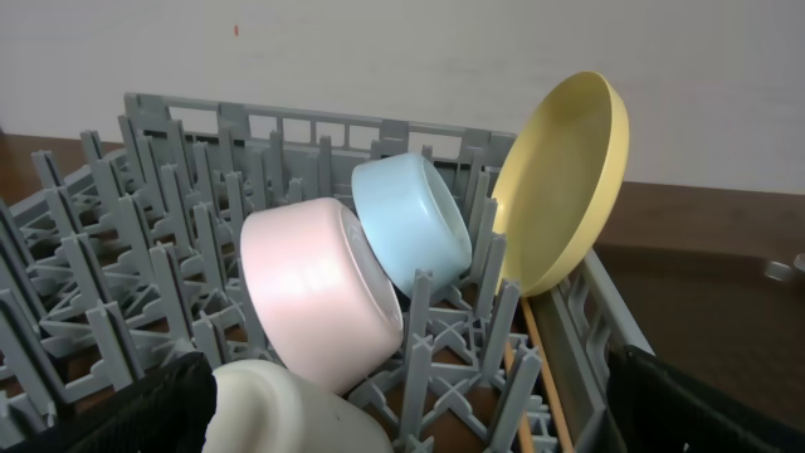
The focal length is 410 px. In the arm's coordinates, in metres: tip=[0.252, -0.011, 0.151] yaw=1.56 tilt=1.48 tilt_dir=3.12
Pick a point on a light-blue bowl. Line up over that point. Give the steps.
Light-blue bowl: at (409, 214)
Going straight down, the gripper lands: below the picture
Offset right in the picture ~ 0.008 m
Offset up in the picture ~ 0.169 m
Picture right, in the arm's axes = (cos(yaw), sin(yaw)) = (cos(1.56), sin(1.56)) = (0.011, 1.000)
Picture up, in the arm's axes = (-sin(yaw), cos(yaw)) = (-1.000, 0.011)
Move = offset right * picture right + offset up * picture up = 0.008 * (0.011, 1.000) + 0.169 * (-1.000, 0.011) = (-0.169, 0.010) m
New position = tip + move = (0.252, -0.011) + (-0.169, 0.010) = (0.083, -0.001) m
Length of the move = sqrt((-0.169)**2 + 0.010**2) = 0.169 m
Lined up to begin with (within 0.02 m)? 0.169 >= 0.02, so no
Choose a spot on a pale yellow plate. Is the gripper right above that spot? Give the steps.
Pale yellow plate: at (560, 178)
Going straight down, the gripper lands: below the picture
Offset right in the picture ~ 0.131 m
Offset up in the picture ~ 0.241 m
Picture right, in the arm's axes = (cos(yaw), sin(yaw)) = (cos(1.56), sin(1.56)) = (0.011, 1.000)
Picture up, in the arm's axes = (-sin(yaw), cos(yaw)) = (-1.000, 0.011)
Move = offset right * picture right + offset up * picture up = 0.131 * (0.011, 1.000) + 0.241 * (-1.000, 0.011) = (-0.240, 0.134) m
New position = tip + move = (0.252, -0.011) + (-0.240, 0.134) = (0.012, 0.123) m
Length of the move = sqrt((-0.240)**2 + 0.134**2) = 0.275 m
Lined up (within 0.02 m)? 0.275 >= 0.02, so no
